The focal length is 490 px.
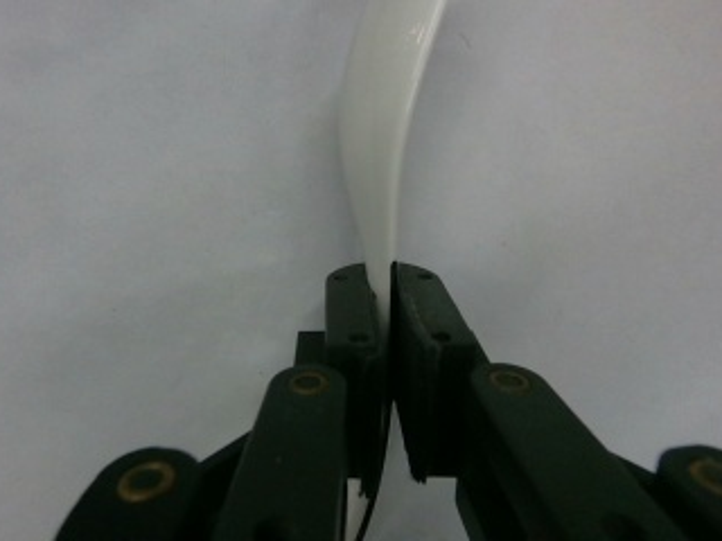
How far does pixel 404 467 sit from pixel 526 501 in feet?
0.167

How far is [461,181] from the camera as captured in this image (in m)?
0.117

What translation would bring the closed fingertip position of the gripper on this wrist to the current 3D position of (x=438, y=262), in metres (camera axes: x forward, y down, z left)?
(0.002, -0.009, -0.014)

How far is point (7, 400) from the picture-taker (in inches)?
4.00

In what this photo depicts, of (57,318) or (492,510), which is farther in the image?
(57,318)

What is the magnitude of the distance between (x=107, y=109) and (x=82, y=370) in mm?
58

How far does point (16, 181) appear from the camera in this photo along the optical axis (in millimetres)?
103

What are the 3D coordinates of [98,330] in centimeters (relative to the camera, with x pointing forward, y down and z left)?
(10.5, 1.3, 5.8)

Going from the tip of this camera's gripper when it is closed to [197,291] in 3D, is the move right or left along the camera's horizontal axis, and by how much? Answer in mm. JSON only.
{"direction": "left", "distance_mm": 41}

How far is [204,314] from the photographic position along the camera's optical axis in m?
0.108

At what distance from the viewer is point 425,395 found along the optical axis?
74mm

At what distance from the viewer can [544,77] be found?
12.1 cm

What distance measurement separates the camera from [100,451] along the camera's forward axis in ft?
0.342

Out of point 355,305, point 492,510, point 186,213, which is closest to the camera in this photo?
point 492,510

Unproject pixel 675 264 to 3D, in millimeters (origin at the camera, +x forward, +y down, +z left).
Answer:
(124, -1, -78)

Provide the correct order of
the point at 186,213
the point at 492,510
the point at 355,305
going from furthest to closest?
the point at 186,213
the point at 355,305
the point at 492,510

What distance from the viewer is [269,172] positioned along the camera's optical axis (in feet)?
0.364

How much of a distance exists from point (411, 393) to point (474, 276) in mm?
46

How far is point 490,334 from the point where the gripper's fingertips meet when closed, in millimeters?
28

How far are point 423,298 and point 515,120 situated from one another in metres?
0.060

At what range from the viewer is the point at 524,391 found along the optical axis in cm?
6.8

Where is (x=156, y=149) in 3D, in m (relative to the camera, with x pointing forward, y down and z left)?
(0.108, -0.027, 0.046)

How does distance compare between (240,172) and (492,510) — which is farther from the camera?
(240,172)

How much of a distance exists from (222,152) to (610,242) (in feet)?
0.313

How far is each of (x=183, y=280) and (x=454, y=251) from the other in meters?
0.063

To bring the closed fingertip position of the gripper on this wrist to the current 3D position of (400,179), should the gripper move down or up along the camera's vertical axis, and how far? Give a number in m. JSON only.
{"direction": "up", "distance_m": 0.027}

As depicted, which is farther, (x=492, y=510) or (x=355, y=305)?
(x=355, y=305)
